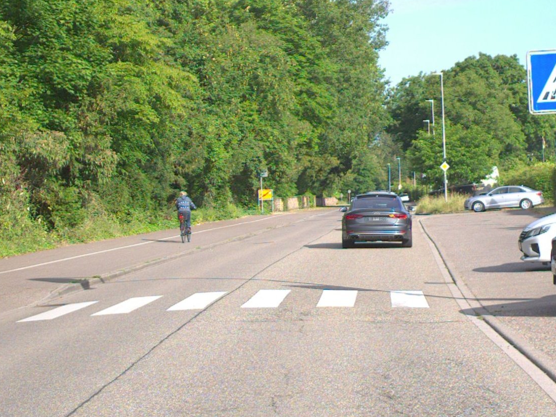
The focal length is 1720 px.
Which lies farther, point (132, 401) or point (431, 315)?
point (431, 315)

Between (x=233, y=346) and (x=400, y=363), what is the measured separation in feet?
8.34

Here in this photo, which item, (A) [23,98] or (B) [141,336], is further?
(A) [23,98]

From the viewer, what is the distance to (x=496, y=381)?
14.3m

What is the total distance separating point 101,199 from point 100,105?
534 cm

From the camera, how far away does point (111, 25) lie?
5721 cm

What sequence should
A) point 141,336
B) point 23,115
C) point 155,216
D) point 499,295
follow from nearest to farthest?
point 141,336, point 499,295, point 23,115, point 155,216

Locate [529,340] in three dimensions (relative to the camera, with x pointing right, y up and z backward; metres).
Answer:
(2.66, -1.38, -18.18)

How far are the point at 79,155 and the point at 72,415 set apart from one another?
4182 centimetres

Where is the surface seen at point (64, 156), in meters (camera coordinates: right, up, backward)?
(-6.51, 1.59, -52.71)

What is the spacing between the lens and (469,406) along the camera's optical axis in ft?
41.8

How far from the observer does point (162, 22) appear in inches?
2976

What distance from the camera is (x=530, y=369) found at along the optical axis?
49.9ft

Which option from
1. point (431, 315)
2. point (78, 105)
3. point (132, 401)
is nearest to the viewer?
point (132, 401)

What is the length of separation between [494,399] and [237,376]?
9.27 ft

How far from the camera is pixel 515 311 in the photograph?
2281 cm

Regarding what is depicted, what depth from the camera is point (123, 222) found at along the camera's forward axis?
62894mm

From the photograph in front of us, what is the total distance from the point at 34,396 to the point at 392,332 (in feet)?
22.1

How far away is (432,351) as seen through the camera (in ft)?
56.1

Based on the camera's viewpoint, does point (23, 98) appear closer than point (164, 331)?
No

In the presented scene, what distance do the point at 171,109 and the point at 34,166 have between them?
61.2ft

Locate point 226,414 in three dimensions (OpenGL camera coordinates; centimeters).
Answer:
(-37, -146, -1230)

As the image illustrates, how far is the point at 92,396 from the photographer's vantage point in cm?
1384
